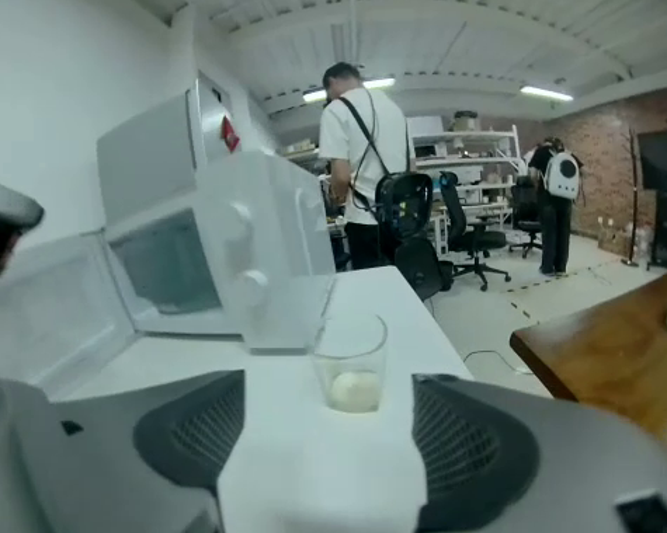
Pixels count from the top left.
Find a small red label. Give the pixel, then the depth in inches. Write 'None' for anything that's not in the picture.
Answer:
column 228, row 135, 31.3 inches
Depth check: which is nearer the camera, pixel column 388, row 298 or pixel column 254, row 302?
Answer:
pixel column 254, row 302
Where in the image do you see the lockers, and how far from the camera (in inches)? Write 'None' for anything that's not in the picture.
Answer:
None
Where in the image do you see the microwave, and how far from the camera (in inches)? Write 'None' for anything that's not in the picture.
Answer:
column 245, row 268, 9.8 inches
